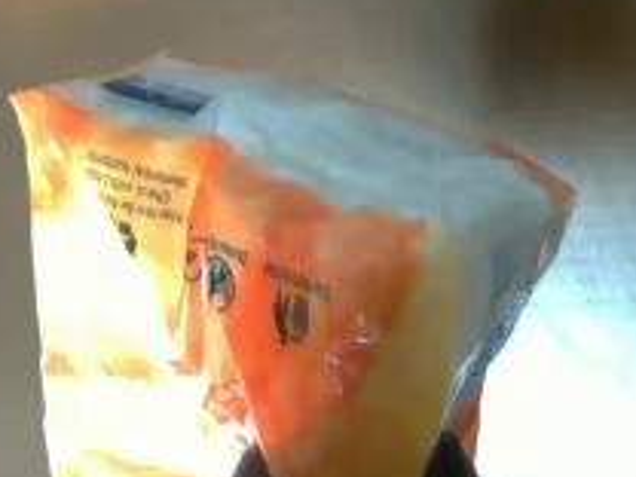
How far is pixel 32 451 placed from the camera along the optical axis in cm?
25.8

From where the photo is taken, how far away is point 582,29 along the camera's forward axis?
6.87 inches

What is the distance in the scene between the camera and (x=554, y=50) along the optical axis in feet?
0.58

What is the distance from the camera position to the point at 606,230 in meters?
0.18

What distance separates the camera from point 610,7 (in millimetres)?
172

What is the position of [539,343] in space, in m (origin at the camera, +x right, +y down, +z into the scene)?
(0.043, 0.020, 0.195)

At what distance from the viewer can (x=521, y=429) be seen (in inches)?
7.95

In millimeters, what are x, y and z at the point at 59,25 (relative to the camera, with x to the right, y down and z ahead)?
(-57, -47, 219)

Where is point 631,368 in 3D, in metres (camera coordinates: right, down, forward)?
(0.059, 0.024, 0.189)

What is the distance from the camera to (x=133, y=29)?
0.21 m

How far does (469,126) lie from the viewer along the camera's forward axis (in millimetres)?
187

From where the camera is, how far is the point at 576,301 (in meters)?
0.19
